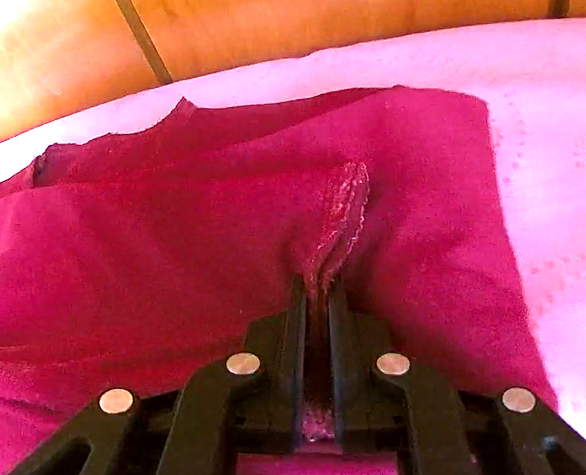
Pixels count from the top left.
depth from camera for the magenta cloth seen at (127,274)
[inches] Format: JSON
{"result_in": 5.9}

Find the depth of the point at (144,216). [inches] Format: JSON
{"result_in": 6.5}

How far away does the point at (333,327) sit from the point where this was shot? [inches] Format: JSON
{"result_in": 3.7}

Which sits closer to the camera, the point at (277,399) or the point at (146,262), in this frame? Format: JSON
{"result": "point at (277,399)"}

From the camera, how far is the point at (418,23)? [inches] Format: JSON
{"result_in": 11.9}

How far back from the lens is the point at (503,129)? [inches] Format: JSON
{"result_in": 7.2}

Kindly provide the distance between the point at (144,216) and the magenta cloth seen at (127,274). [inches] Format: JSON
{"result_in": 1.1}

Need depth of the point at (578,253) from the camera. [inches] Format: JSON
{"result_in": 5.0}

